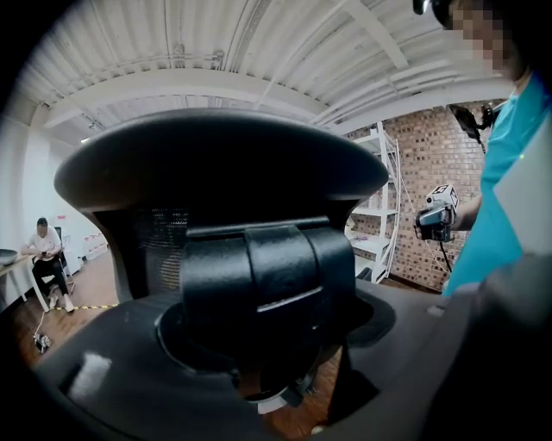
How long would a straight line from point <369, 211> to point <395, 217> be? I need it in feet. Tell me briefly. ~2.0ft
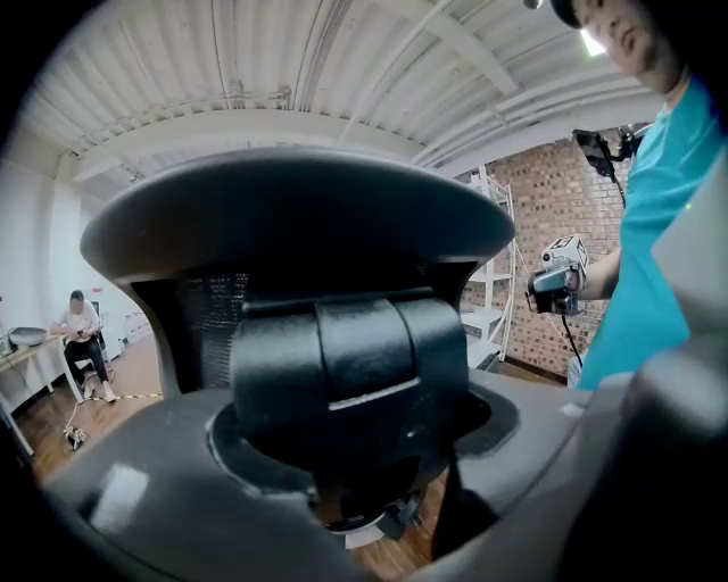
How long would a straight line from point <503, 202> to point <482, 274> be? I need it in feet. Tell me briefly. ~3.8ft
